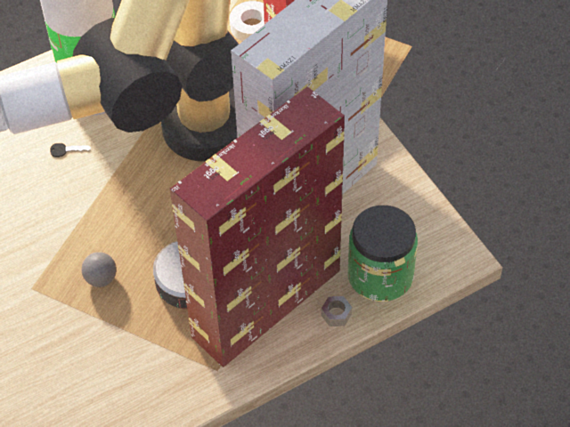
The depth of the ball at (99, 269) is 1.60 m.
The spot at (61, 26) appears at a camera distance of 1.65 m.
In the real scene, the nut at (336, 303) and the box at (261, 224) are separated by 0.23 m, point to point.
As far as I can tell, the jar at (382, 253) is 1.53 m from the camera.
In camera coordinates, the box at (261, 224) has a depth of 1.41 m.
The 3D distance between the ball at (99, 269) and the jar at (382, 253) comes to 0.34 m.
The range from the camera to the spot at (380, 426) is 2.33 m.
Looking at the spot at (69, 225) and the spot at (231, 280), what sits nearer the lens is the spot at (231, 280).
